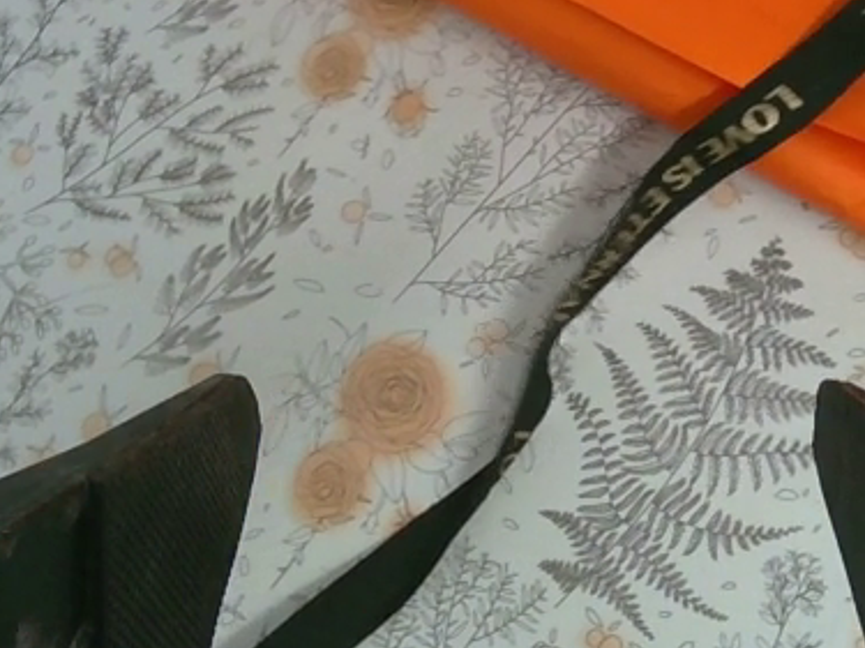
**Question:** Which way does the black ribbon at (787, 98) travel if it's shoved outward, away from the photo's middle, left or right?
**Answer:** Right.

**Question:** Assuming grippers parked at each side edge of the image and the closer one picks things up, will the right gripper pick up the black ribbon at (787, 98)?
**Answer:** Yes.

